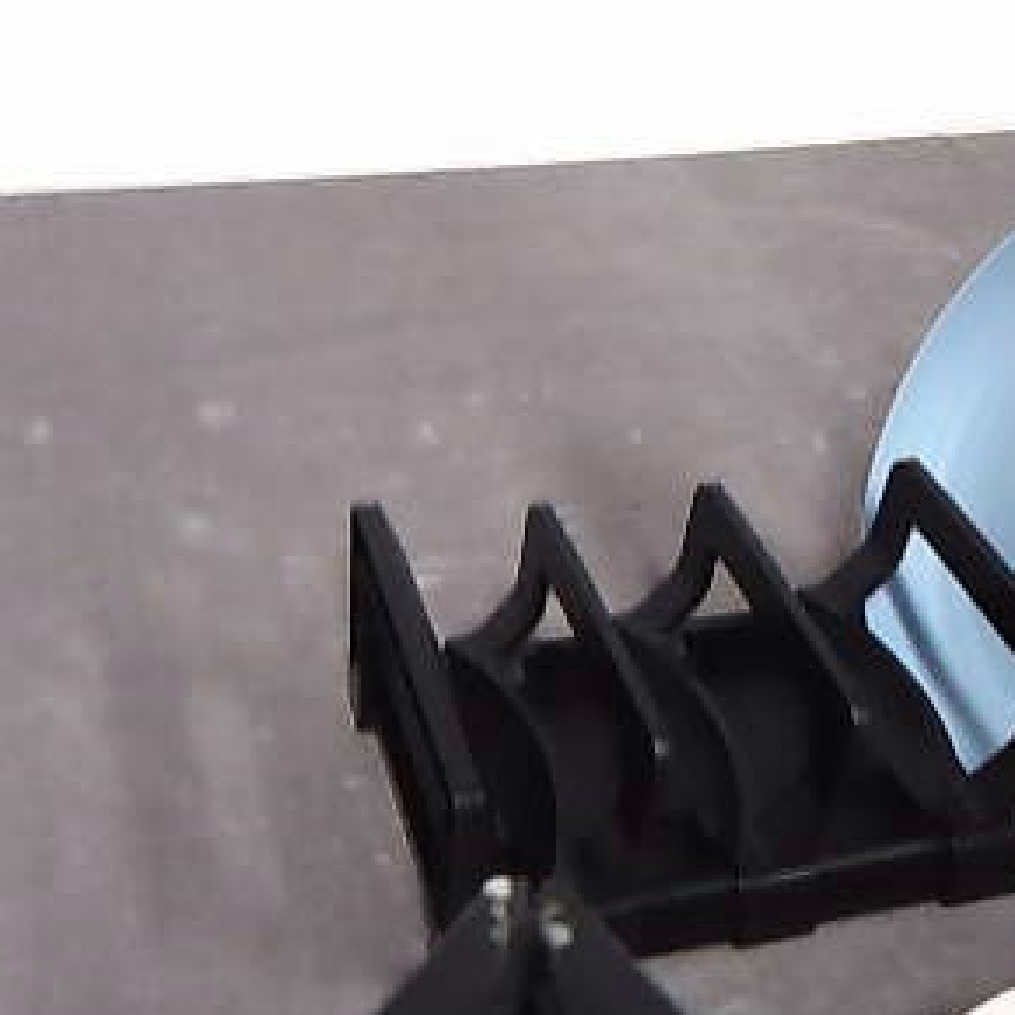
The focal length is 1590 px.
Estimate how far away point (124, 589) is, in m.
0.521
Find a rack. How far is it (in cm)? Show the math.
Position in the image: (747, 778)
Edges: (969, 514), (999, 894)
Size in pixels = sqrt((999 - 969)^2 + (894 - 514)^2) = 381 px
True size: about 10.7 cm
Distance = focal length * true size / size in pixels = 1590 * 10.7 / 381 = 44.7 cm
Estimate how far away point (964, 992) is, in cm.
42.1
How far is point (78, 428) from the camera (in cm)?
58.8
